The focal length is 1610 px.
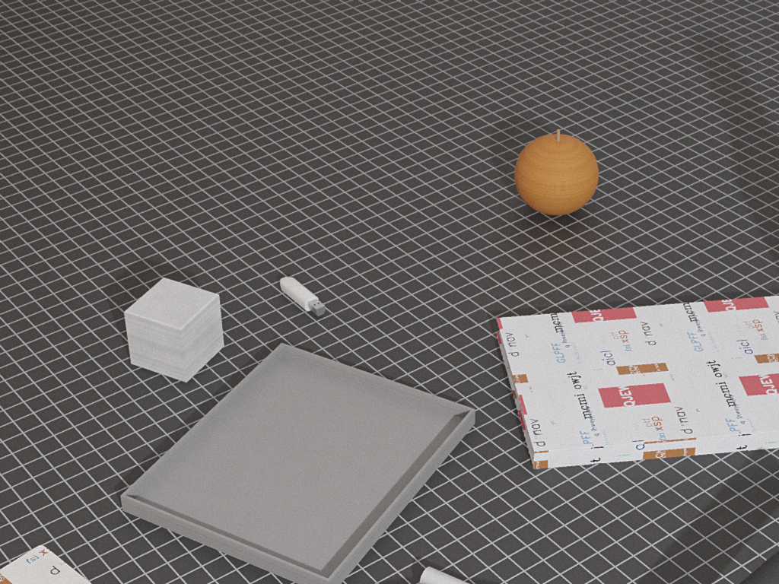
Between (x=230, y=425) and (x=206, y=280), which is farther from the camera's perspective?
(x=206, y=280)

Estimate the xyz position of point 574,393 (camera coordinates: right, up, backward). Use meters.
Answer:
(0.130, -0.071, -1.129)

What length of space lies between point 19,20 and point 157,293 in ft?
2.021

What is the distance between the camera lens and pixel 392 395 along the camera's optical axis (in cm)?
114.9

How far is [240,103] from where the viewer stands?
1522 mm

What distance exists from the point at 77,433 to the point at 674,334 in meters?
0.436

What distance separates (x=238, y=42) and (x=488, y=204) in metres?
0.396

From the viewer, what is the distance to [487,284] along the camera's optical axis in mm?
1267

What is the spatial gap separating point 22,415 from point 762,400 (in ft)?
1.705

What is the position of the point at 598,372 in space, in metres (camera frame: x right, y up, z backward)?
(0.149, -0.057, -1.148)

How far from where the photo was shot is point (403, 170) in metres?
1.414

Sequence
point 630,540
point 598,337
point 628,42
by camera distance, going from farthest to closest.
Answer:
point 628,42 > point 598,337 > point 630,540

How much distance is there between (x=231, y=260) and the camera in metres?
1.302

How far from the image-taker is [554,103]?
1510 mm

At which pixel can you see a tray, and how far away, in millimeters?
(300, 465), 1089 millimeters

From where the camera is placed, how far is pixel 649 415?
3.632 feet

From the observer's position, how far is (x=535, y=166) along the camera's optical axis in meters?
1.313

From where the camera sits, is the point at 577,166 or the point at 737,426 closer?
the point at 737,426
